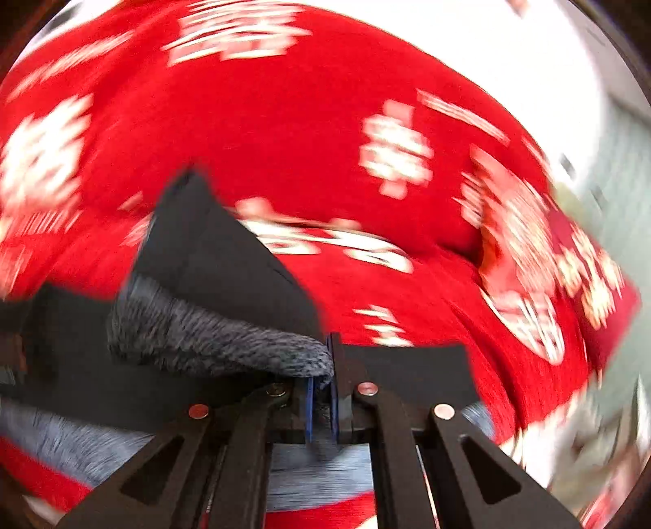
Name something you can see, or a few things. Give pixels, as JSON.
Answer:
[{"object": "pants", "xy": [227, 346]}]

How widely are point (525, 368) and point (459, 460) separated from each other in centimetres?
46.8

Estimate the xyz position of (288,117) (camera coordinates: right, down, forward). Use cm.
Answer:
(-5.5, -27.8, 37.1)

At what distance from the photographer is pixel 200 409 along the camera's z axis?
0.062 metres

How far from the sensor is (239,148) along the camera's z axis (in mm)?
371

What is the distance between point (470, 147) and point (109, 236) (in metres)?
0.820

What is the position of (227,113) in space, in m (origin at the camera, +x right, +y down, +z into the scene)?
(-0.159, -0.281, 0.341)

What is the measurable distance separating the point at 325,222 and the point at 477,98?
0.528m

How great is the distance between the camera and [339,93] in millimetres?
373

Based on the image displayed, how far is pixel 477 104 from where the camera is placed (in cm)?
42.7

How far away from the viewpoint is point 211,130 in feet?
1.129

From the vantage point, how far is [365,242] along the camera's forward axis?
0.526 meters

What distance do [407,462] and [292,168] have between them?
0.440 meters

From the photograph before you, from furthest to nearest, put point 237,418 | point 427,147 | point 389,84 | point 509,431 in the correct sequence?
point 427,147 → point 389,84 → point 509,431 → point 237,418

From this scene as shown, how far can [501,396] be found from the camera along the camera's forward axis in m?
0.286

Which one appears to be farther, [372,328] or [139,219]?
[139,219]

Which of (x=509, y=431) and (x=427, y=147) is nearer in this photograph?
(x=509, y=431)

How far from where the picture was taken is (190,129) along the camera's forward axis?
1.092 feet
